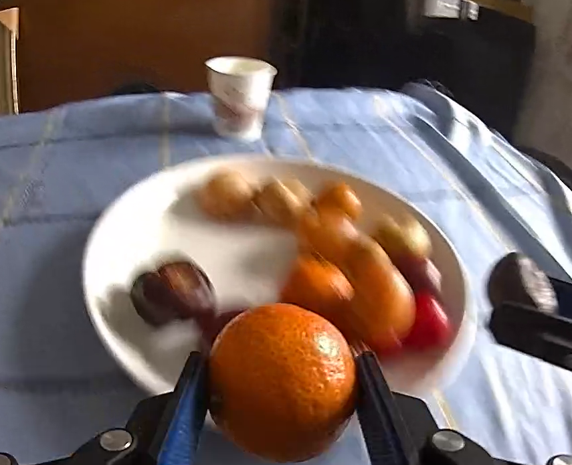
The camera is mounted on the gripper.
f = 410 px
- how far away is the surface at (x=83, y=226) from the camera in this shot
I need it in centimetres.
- 31.7 centimetres
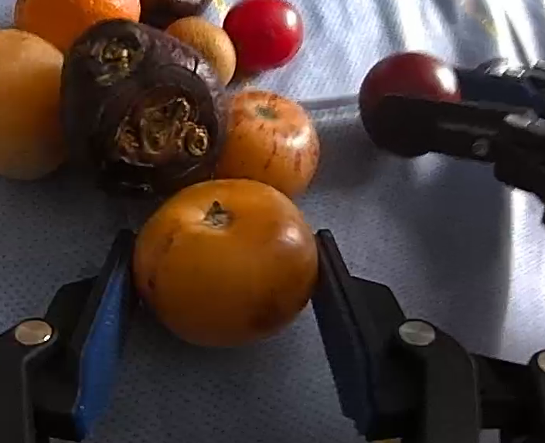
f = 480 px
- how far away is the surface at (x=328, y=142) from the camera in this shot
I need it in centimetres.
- 18.0 centimetres
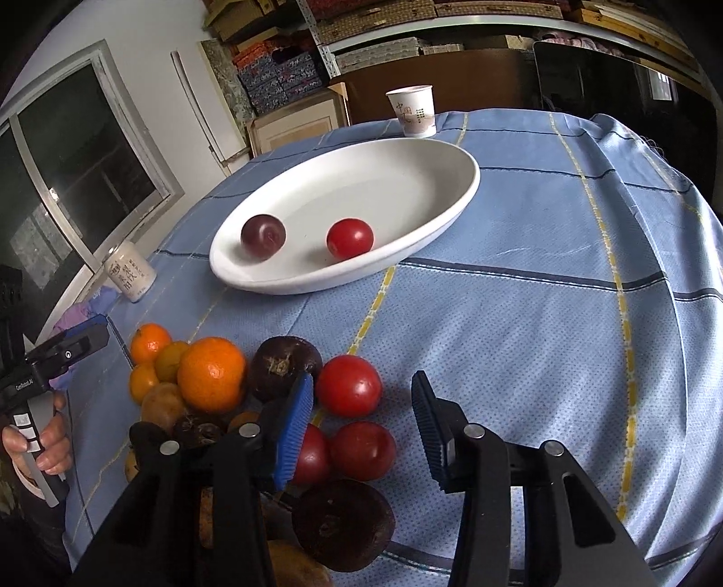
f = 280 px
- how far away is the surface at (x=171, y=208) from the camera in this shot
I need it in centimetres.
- 109.0 centimetres
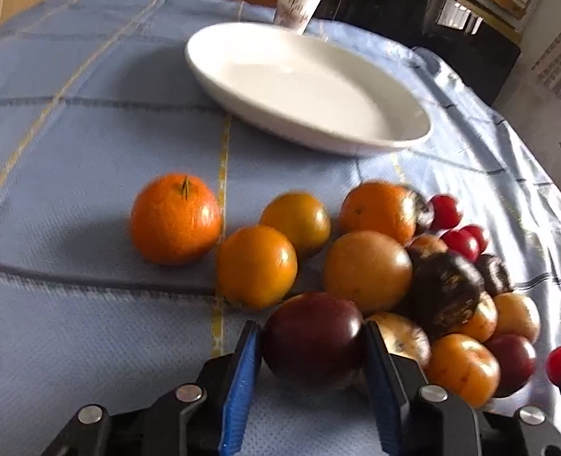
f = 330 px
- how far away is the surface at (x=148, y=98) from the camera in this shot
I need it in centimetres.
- 25.6 centimetres
